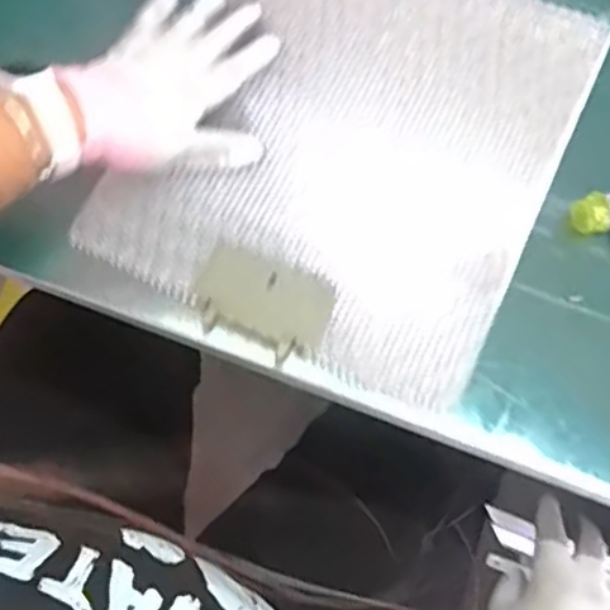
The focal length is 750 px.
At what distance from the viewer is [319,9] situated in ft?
1.848

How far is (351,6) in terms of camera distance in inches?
22.37

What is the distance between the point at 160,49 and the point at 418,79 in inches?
7.47

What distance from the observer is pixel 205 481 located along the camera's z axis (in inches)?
46.07

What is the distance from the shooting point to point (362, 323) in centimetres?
48.0

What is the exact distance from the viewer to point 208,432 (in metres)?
1.177

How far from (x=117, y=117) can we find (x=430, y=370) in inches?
9.98

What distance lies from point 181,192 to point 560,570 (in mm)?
372

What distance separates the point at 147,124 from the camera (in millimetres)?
478

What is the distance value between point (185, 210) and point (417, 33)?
0.745 feet

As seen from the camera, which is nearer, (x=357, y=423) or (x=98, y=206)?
(x=98, y=206)

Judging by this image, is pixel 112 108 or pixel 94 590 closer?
pixel 94 590

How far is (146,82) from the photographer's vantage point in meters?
0.488

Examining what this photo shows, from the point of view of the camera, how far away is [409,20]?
1.877ft

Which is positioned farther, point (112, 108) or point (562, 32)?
point (562, 32)

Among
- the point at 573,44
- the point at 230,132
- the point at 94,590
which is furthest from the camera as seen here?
the point at 573,44

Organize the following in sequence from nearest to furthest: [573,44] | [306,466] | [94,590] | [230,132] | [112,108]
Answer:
[94,590] → [112,108] → [230,132] → [573,44] → [306,466]

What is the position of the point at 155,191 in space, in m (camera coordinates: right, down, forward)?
(-0.102, -0.077, 0.503)

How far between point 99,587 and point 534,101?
44.4 cm

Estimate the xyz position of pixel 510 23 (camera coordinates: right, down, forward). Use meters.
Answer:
(0.158, -0.216, 0.578)

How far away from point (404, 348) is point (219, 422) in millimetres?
746

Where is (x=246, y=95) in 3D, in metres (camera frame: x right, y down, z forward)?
(-0.042, -0.148, 0.525)

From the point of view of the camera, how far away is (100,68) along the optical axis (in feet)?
1.572
